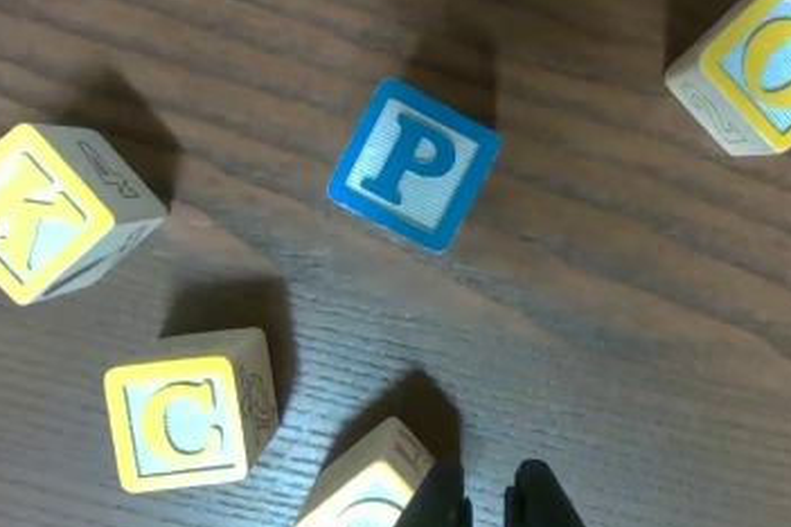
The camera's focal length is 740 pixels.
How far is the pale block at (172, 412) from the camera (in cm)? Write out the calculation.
Real size ~ 3.8 cm
Edge pixels: (111, 422), (274, 398)
Size in the image = sqrt((274 - 111)**2 + (422 - 398)**2) = 165 px
Distance = focal length * real size / size in the image = 740 * 3.8 / 165 = 17.0 cm
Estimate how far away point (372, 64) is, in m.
0.19
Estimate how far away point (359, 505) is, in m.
0.17
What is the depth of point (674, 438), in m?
0.20
